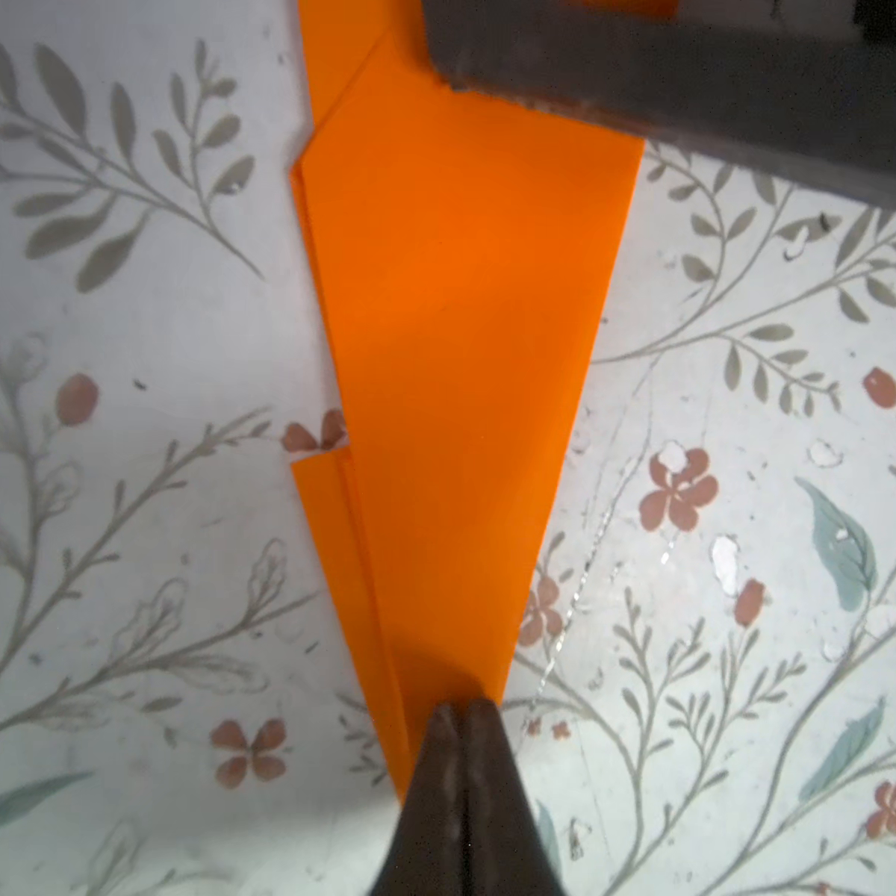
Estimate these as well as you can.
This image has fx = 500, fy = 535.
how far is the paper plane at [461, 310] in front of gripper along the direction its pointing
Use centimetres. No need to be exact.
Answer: 3 centimetres
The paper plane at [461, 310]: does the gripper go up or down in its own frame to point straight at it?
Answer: up
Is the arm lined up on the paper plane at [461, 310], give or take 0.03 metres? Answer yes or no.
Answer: no
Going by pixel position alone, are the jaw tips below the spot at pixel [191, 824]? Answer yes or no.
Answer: no
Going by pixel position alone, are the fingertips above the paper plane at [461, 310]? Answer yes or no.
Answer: no
